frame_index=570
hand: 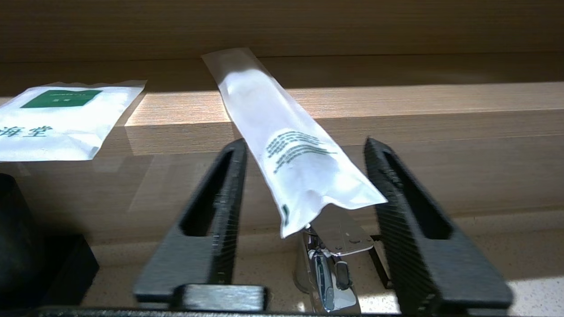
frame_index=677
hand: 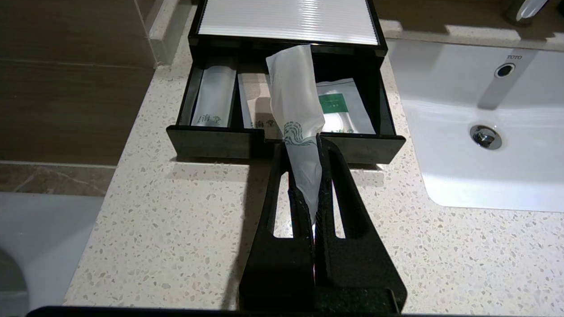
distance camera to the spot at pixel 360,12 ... 36.3 centimeters.
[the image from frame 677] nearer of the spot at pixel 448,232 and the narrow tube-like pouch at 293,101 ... The narrow tube-like pouch at 293,101.
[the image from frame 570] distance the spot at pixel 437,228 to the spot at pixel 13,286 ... 43.6 centimeters.
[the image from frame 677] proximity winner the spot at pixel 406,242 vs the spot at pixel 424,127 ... The spot at pixel 406,242.
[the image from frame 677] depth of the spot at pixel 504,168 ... 50.9 centimeters.
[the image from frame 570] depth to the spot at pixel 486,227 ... 49.3 centimeters.
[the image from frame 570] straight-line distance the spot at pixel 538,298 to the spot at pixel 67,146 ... 56.6 centimeters.
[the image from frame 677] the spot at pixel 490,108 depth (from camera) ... 58.0 centimeters.
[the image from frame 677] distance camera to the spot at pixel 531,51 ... 49.3 centimeters.
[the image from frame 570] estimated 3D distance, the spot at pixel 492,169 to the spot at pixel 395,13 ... 27.9 centimeters.
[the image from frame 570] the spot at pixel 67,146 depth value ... 14.8 centimeters.
